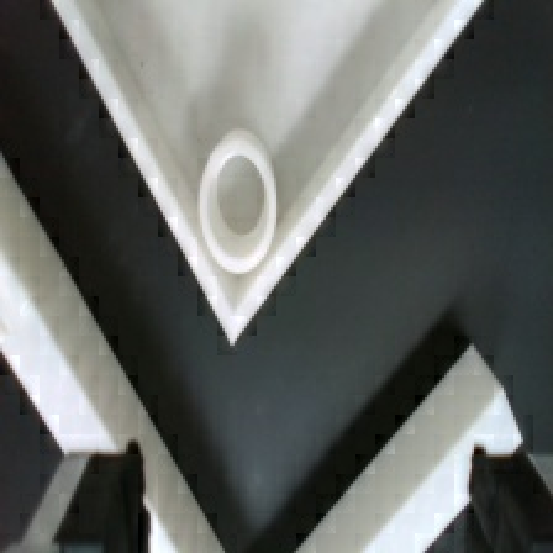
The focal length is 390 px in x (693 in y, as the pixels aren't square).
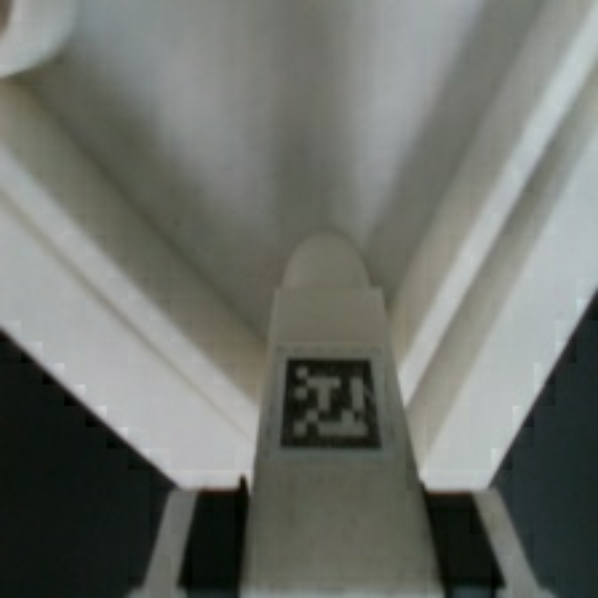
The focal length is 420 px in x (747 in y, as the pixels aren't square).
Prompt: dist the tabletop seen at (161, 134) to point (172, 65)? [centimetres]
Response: 1.3 cm.

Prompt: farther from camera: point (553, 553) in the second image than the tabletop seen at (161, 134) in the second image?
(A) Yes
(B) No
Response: (A)

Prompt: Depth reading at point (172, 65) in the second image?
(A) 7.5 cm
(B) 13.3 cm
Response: (B)

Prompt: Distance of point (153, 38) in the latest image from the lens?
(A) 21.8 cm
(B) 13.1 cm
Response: (B)

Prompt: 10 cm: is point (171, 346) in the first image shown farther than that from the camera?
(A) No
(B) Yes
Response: (B)

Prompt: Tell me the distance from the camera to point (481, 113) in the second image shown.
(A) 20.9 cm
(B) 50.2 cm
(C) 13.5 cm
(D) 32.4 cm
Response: (C)

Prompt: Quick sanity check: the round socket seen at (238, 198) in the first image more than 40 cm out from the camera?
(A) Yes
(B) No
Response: (B)

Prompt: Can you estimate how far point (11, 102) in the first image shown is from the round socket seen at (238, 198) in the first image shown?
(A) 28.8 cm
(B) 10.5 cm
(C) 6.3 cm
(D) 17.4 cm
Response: (B)

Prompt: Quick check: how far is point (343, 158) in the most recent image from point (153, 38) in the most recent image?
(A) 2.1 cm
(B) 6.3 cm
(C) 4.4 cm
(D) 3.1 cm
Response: (B)

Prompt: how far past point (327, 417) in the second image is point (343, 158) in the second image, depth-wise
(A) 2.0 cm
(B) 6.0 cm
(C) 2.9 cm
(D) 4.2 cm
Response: (B)

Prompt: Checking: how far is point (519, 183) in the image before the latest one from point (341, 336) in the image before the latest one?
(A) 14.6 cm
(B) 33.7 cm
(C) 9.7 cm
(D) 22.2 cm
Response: (C)

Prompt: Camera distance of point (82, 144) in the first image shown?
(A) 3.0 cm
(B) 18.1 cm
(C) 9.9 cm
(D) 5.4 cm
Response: (B)

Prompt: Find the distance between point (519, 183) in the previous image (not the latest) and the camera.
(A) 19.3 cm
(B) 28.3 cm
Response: (A)

